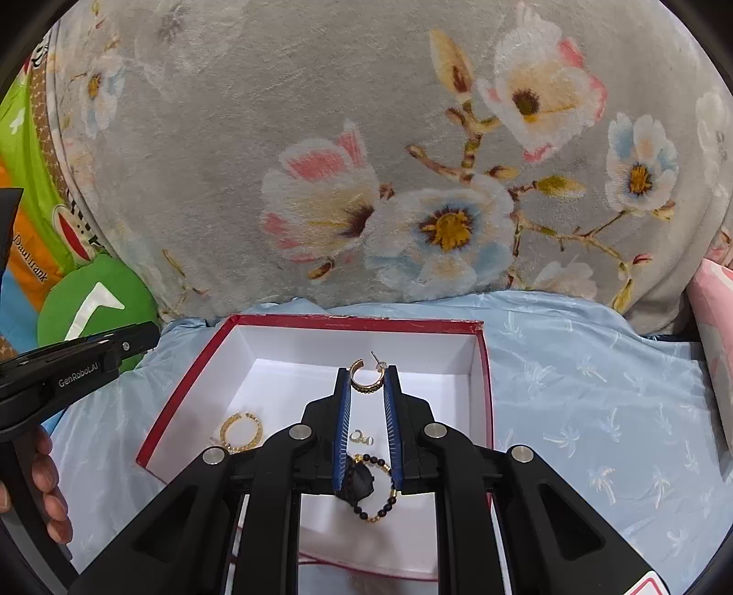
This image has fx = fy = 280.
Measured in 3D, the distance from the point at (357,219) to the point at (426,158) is 0.121 m.
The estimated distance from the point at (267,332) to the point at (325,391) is 0.112 m.
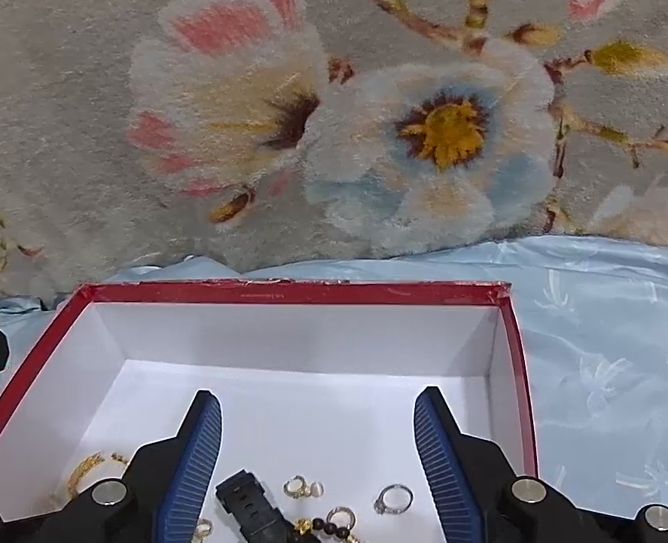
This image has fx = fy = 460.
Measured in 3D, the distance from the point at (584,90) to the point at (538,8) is 0.080 m.
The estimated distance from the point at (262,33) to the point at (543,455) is 0.355 m.
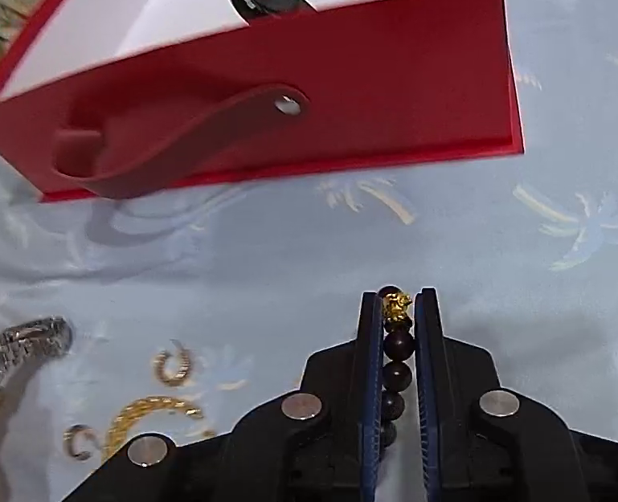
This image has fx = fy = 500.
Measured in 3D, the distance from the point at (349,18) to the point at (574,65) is 0.144 m.
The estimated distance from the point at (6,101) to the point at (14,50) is 0.092 m.
